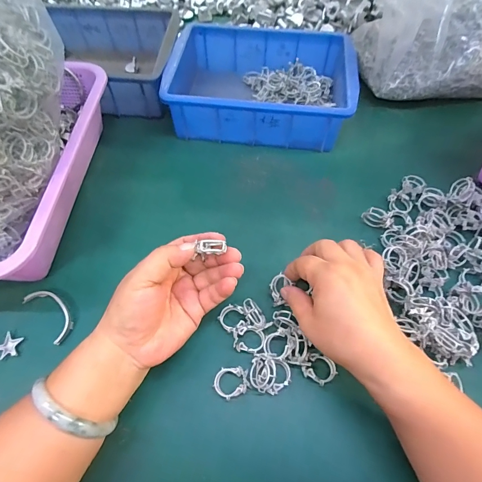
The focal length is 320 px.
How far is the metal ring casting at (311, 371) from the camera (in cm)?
28.6
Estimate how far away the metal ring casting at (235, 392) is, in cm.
28.3
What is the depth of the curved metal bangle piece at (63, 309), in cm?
31.8
